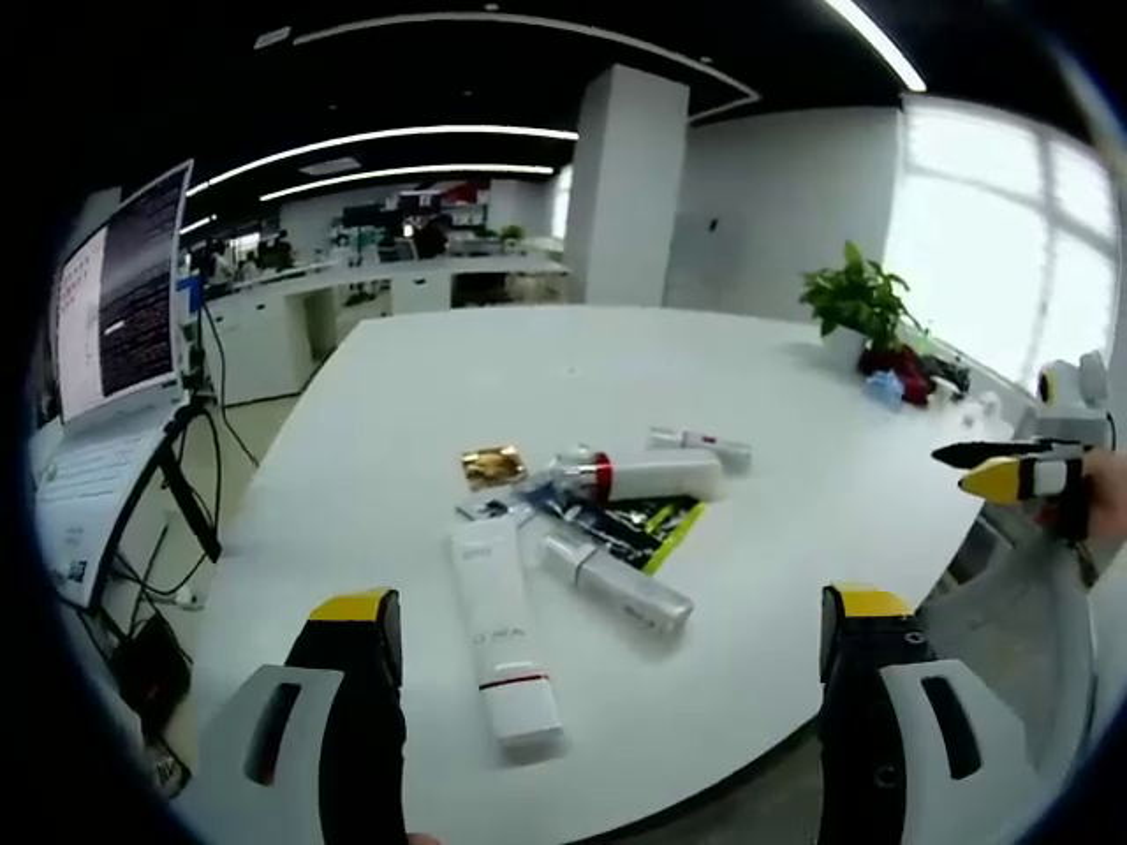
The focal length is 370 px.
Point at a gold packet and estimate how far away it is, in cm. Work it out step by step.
Pixel: (490, 467)
Endpoints: (465, 471), (522, 461)
Size in pixels = √((522 - 465)² + (471 - 461)²) = 58 px
True size ≈ 6.3 cm
Depth = focal length × true size / size in pixels = 370 × 6.3 / 58 = 40.2 cm
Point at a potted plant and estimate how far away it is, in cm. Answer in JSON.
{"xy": [854, 300], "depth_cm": 83.3}
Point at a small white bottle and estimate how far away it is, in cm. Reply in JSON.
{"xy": [655, 606], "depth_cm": 22.6}
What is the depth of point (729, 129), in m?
2.368
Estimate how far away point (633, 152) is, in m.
2.182
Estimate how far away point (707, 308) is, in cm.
312.5
